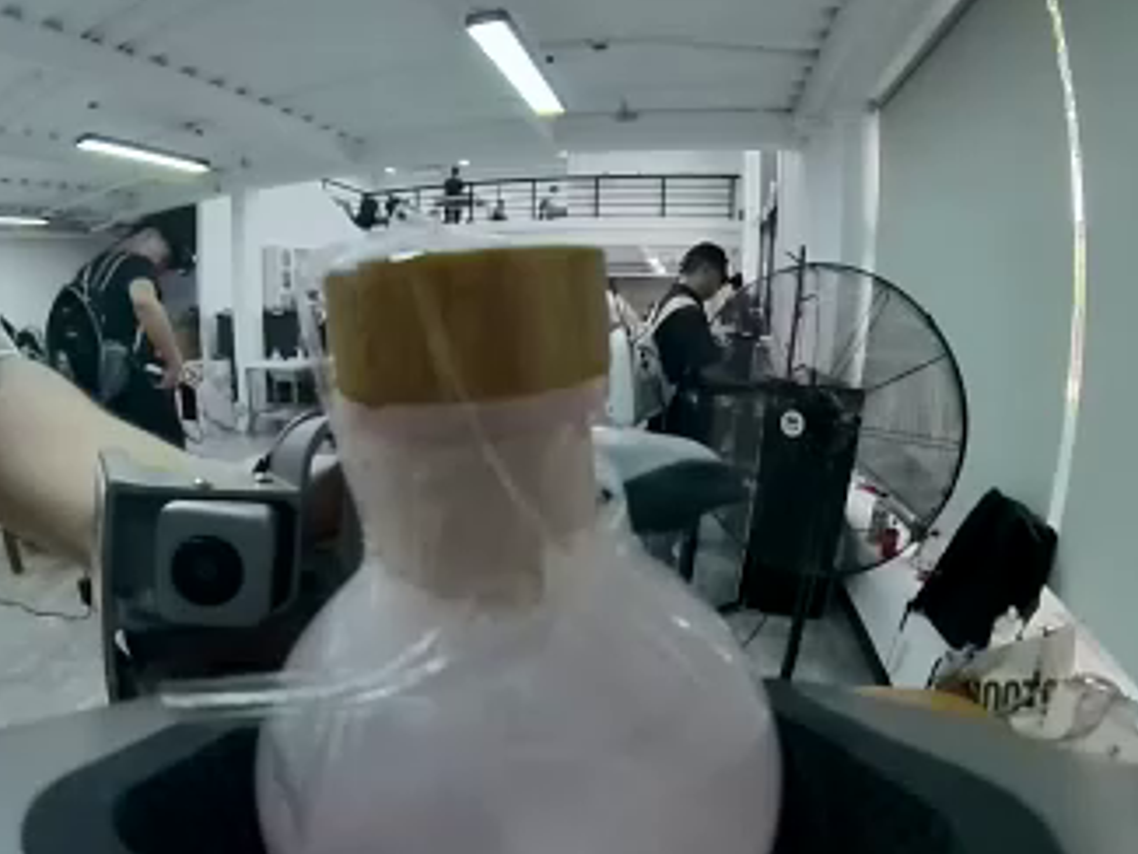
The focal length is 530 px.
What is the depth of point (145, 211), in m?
5.154
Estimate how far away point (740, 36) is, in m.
2.647
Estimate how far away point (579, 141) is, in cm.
427.4
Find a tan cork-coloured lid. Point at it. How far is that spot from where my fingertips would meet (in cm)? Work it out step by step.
Where the fingertips would meet: at (504, 684), depth ≈ 10.7 cm
Tan cork-coloured lid: at (470, 323), depth ≈ 6.7 cm
Ahead = object depth − fingertip depth = 6.7 − 10.7 = -4.0 cm
Right of the fingertips ≈ -0.2 cm
Down from the fingertips ≈ -6.7 cm
Straight-line distance = √(ahead² + right² + down²) = √((-4.0)² + (-0.2)² + (-6.7)²) = 7.8 cm
